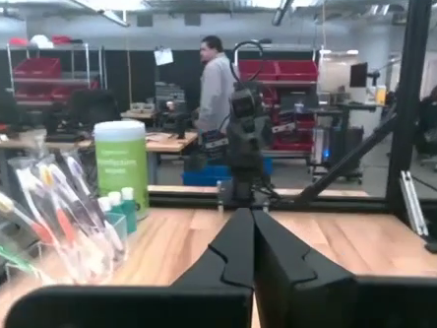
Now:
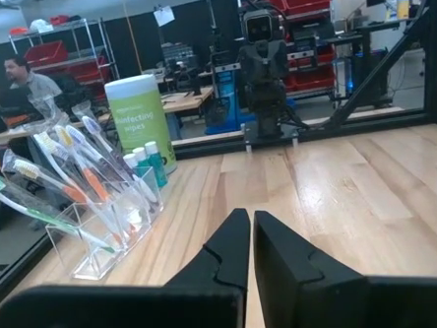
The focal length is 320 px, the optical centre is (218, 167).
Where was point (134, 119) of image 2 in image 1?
[116, 163]
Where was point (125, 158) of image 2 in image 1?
[100, 201]
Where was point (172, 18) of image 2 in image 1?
[171, 60]
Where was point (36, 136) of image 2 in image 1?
[18, 171]
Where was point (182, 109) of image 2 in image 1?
[164, 150]
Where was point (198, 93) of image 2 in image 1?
[182, 136]
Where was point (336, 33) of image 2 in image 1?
[319, 103]
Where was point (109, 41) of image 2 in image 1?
[105, 69]
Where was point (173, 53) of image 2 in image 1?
[165, 92]
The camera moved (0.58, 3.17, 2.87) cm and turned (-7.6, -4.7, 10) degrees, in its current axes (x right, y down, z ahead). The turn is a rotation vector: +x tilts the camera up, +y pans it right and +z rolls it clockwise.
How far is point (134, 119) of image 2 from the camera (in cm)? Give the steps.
In image 1: (116, 163)
Lens distortion: small
Corrected for the turn = (116, 163) rotated by (7.6, 4.7, -10) degrees = (141, 136)
Shift in y = 136 - 119 = 17 px
Pixels from centre = 136 - 167 = -31 px
Depth = (focal length * move down - pixels from centre * move ahead) / shift = (320 * 3.17 - (-31) * 2.87) / 17 = (1014.4 - (-88.97)) / 17 = 1103.37 / 17 = 64.9 cm
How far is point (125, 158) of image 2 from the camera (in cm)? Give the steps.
In image 1: (100, 201)
Lens distortion: small
Corrected for the turn = (100, 201) rotated by (7.6, 4.7, -10) degrees = (134, 175)
Shift in y = 175 - 158 = 17 px
Pixels from centre = 175 - 167 = 8 px
Depth = (focal length * move down - pixels from centre * move ahead) / shift = (320 * 3.17 - 8 * 2.87) / 17 = (1014.4 - 22.96) / 17 = 991.44 / 17 = 58.3 cm
